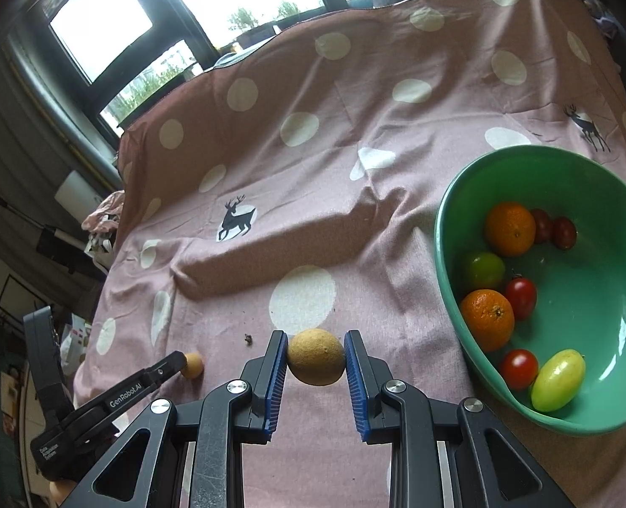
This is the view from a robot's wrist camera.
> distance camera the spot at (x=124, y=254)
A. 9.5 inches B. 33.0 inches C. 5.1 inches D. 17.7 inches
D. 17.7 inches
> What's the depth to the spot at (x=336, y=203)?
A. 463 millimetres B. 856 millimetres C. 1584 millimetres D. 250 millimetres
D. 250 millimetres
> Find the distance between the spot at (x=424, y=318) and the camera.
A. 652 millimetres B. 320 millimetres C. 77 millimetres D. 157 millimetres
D. 157 millimetres
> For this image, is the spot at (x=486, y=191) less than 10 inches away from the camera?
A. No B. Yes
B. Yes
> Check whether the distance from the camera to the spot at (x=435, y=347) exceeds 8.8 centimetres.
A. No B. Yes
B. Yes
